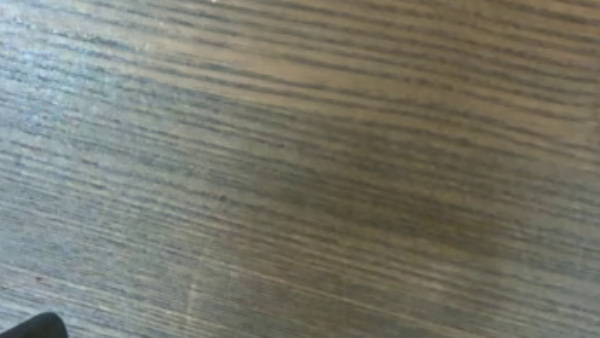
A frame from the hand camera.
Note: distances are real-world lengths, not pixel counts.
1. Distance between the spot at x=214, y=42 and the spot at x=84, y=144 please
The distance is about 3.8 centimeters.
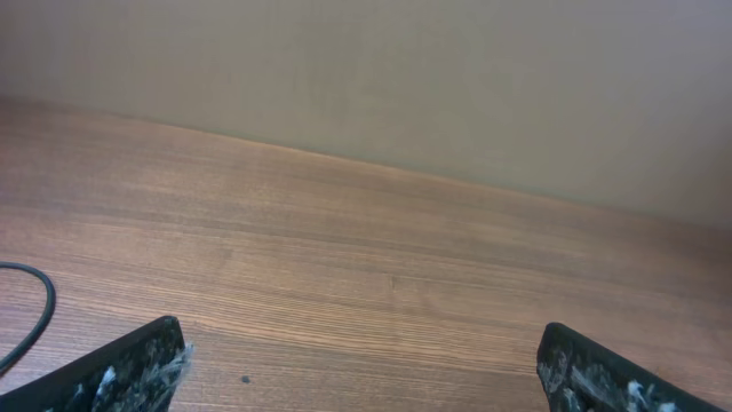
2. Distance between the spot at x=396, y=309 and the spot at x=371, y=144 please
The distance is about 34.4 centimeters.
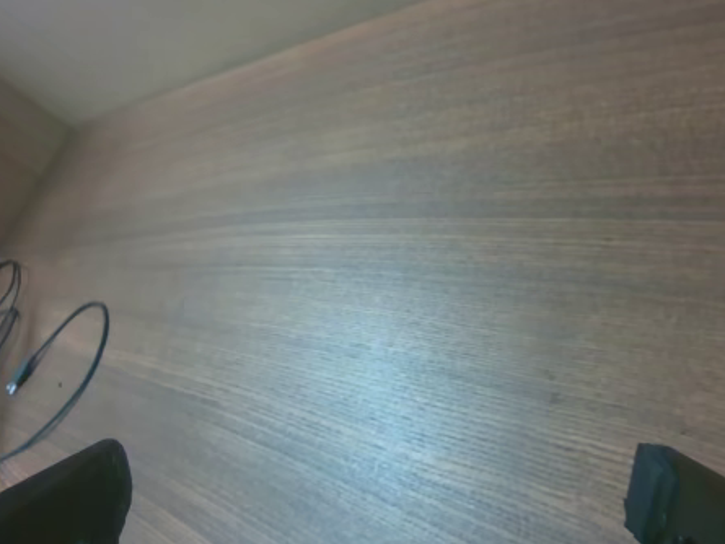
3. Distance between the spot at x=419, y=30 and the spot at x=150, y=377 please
The distance is about 37.8 centimeters.
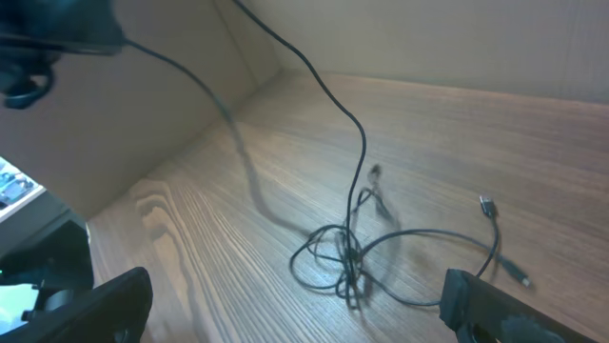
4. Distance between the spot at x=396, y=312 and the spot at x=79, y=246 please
The distance is about 235.4 centimeters.
